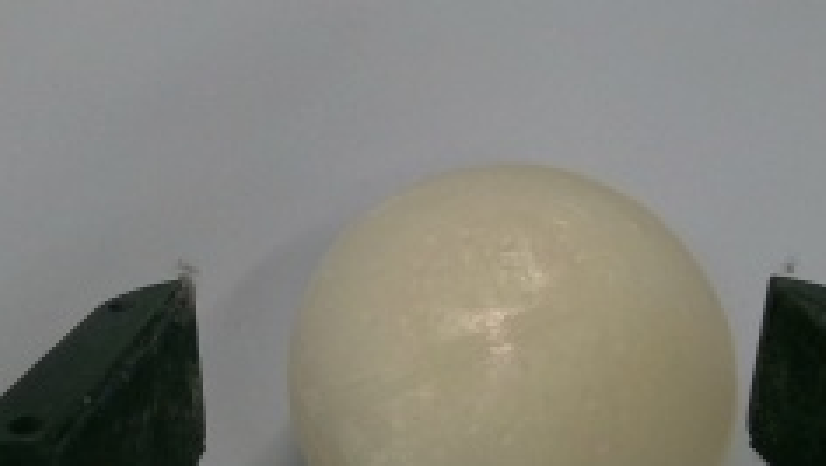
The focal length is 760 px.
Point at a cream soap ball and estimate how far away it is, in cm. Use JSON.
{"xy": [512, 383], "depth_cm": 10.4}
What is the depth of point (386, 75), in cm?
17.2
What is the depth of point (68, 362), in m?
0.078
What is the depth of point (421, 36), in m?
0.177
